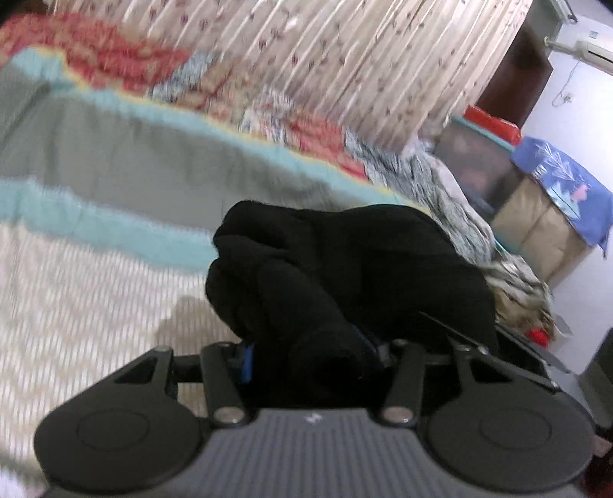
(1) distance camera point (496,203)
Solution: 979 millimeters
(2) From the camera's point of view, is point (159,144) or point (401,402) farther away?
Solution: Point (159,144)
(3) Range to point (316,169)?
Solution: 627 millimeters
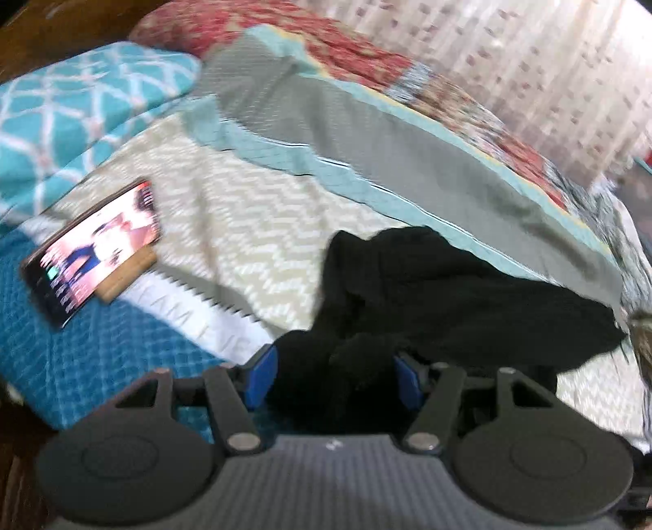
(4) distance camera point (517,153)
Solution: 890 millimeters
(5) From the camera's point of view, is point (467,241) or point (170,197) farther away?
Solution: Point (467,241)
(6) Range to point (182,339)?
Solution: 223 millimeters
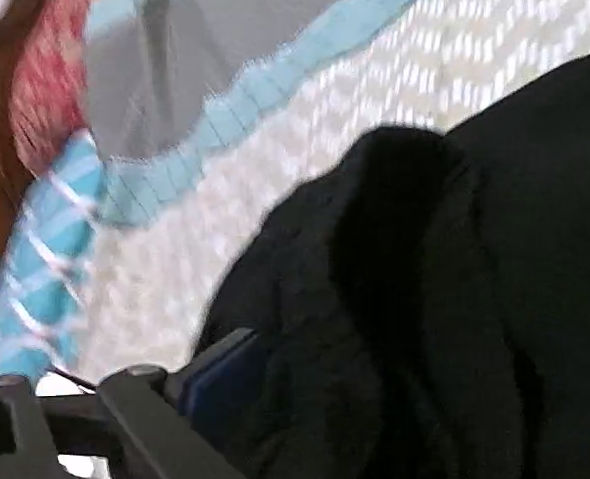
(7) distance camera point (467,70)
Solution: 317 millimeters
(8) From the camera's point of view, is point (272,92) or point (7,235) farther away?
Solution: Point (7,235)
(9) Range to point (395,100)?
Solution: 370 millimeters
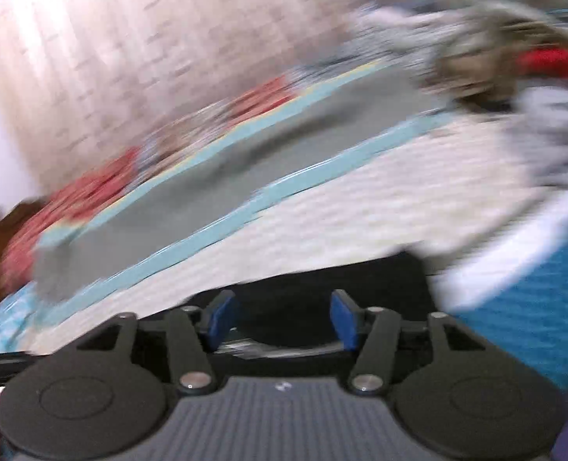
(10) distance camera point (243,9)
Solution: 1086 millimeters
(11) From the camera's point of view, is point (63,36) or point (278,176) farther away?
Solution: Point (63,36)
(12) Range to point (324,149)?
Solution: 592 millimeters
